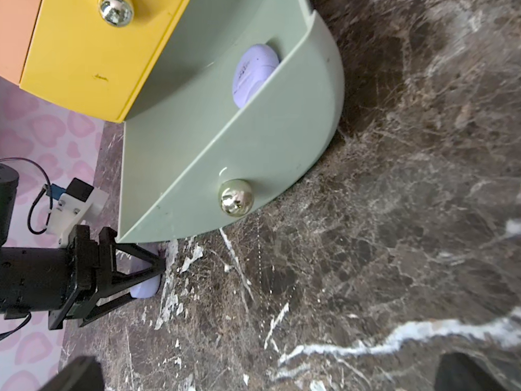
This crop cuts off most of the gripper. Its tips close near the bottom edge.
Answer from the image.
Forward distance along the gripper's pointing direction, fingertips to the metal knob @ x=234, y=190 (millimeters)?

Something like 125 millimeters.

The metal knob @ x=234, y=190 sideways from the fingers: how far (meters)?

0.019 meters to the left.

